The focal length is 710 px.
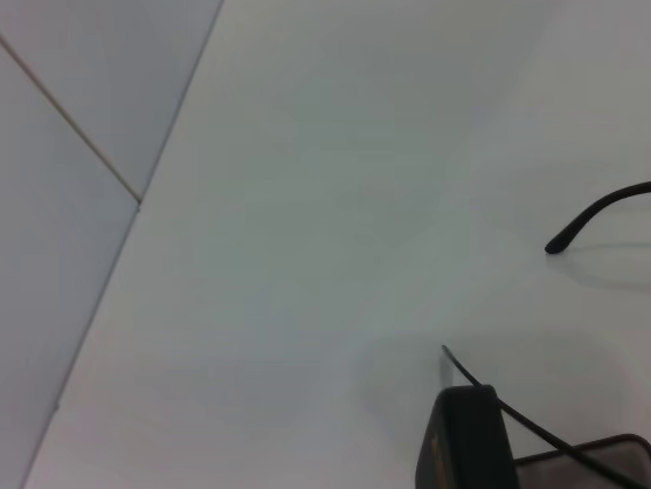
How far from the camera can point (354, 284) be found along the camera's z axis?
354 mm

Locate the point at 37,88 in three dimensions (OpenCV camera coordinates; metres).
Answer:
(-0.152, -0.083, 0.376)

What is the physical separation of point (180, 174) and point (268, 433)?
206 millimetres

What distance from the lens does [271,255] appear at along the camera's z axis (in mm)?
389

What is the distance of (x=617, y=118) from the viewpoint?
1.165 ft

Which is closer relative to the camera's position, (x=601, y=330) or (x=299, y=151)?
(x=601, y=330)

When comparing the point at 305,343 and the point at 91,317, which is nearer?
the point at 305,343

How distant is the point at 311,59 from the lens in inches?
19.25

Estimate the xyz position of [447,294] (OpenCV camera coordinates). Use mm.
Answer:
(56, 23, 330)

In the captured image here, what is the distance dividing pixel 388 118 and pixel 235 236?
0.114 metres

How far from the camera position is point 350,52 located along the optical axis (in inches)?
18.77

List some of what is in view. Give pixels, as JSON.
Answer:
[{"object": "case", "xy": [470, 454]}]

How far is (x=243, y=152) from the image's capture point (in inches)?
17.86

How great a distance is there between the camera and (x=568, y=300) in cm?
30.5

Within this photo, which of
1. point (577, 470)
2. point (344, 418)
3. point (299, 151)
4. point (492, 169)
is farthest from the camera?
point (299, 151)

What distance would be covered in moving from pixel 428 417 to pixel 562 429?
53 millimetres

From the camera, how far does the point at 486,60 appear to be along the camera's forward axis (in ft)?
1.374

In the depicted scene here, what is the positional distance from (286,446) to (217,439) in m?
0.036
